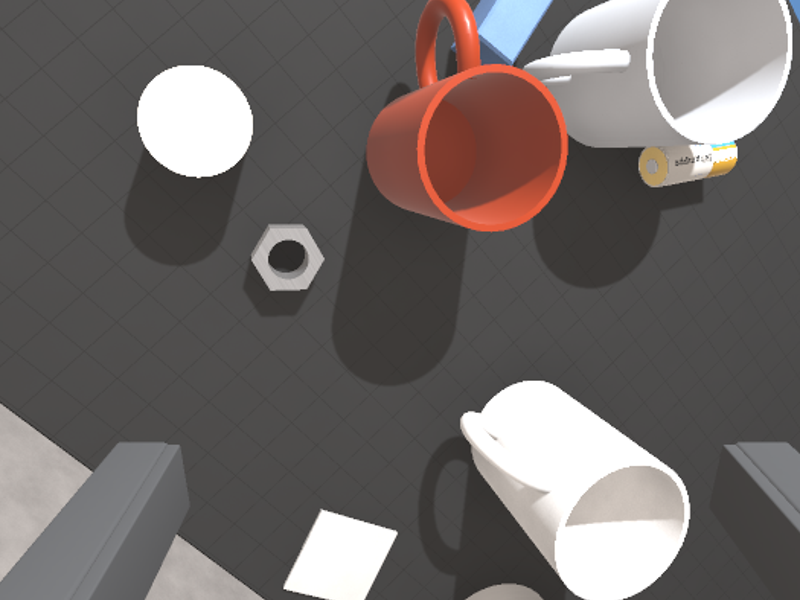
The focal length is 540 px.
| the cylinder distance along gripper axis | 16.7 cm |
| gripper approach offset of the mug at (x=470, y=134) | 24.5 cm |
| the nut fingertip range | 21.3 cm |
